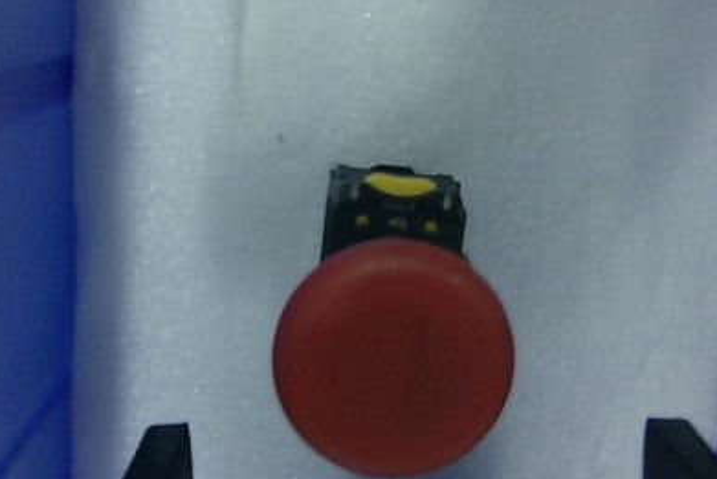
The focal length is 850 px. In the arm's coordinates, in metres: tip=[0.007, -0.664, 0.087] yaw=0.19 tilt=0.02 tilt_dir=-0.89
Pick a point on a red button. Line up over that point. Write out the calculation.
Red button: pixel (391, 355)
Going straight down, the gripper lands at: (395, 348)
Offset right in the image ≈ -0.006 m
Offset up in the image ≈ 0.030 m
Image right, in the arm's axes = (cos(yaw), sin(yaw)) = (cos(0.19), sin(0.19)) = (0.982, 0.189)
Image up, in the arm's axes = (-sin(yaw), cos(yaw)) = (-0.189, 0.982)
Move = offset right · image right + offset up · image up = -0.006 · (0.982, 0.189) + 0.030 · (-0.189, 0.982) = (-0.012, 0.028) m
Goal = tip + move = (0.007, -0.664) + (-0.012, 0.028) = (-0.005, -0.636) m
Length of the move = √((-0.012)² + 0.028²) = 0.030 m
Lined up before moving (within 0.02 m)? 0.030 ≥ 0.02, so no
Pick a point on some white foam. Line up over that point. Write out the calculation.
White foam: pixel (567, 41)
Going straight down, the gripper lands at: (395, 348)
Offset right in the image ≈ 0.042 m
Offset up in the image ≈ 0.075 m
Image right, in the arm's axes = (cos(yaw), sin(yaw)) = (cos(0.19), sin(0.19)) = (0.982, 0.189)
Image up, in the arm's axes = (-sin(yaw), cos(yaw)) = (-0.189, 0.982)
Move = offset right · image right + offset up · image up = 0.042 · (0.982, 0.189) + 0.075 · (-0.189, 0.982) = (0.027, 0.082) m
Goal = tip + move = (0.007, -0.664) + (0.027, 0.082) = (0.034, -0.582) m
Length of the move = √(0.027² + 0.082²) = 0.086 m
Lined up before moving (within 0.02 m)? 0.086 ≥ 0.02, so no
